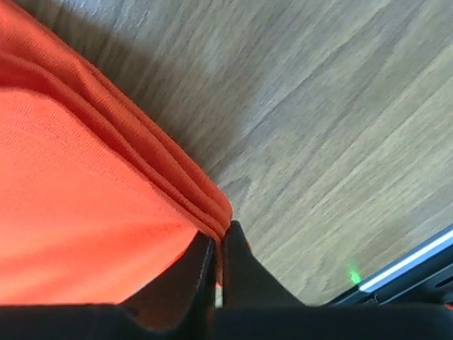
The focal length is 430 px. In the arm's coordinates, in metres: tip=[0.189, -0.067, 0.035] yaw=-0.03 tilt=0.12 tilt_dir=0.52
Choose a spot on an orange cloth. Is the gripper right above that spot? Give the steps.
Orange cloth: pixel (38, 191)
Where the gripper would land: (218, 207)
Offset right in the picture ≈ -0.067 m
Offset up in the picture ≈ 0.001 m
Picture right, in the arm's axes = (cos(yaw), sin(yaw)) = (cos(-0.03), sin(-0.03)) = (1.000, -0.030)
Picture up, in the arm's axes = (-sin(yaw), cos(yaw)) = (0.030, 1.000)
Move = offset right × picture right + offset up × picture up = -0.067 × (1.000, -0.030) + 0.001 × (0.030, 1.000) = (-0.067, 0.003) m
Target = tip + move = (0.189, -0.067) + (-0.067, 0.003) = (0.122, -0.064) m
Distance to move = √((-0.067)² + 0.003²) = 0.067 m
Lined up (within 0.02 m)? 0.067 ≥ 0.02, so no
